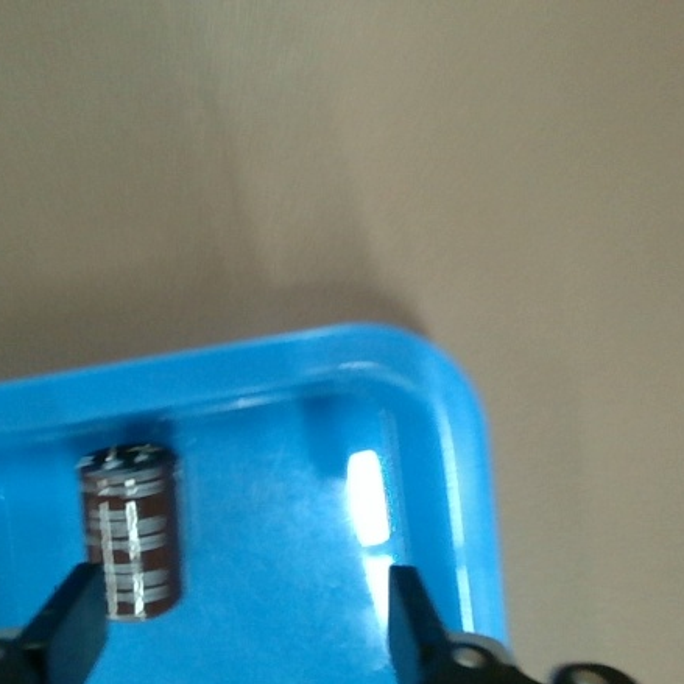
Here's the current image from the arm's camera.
Quick one: is the dark brown cylindrical electrolytic capacitor at pixel (128, 482) under 44 millimeters wide?
Yes
Need depth of the dark brown cylindrical electrolytic capacitor at pixel (128, 482) from the camera. Tell me briefly.
Depth: 164 millimeters.
What is the longest measurement of the dark brown cylindrical electrolytic capacitor at pixel (128, 482)? Tell me briefly.
Around 49 millimeters long.
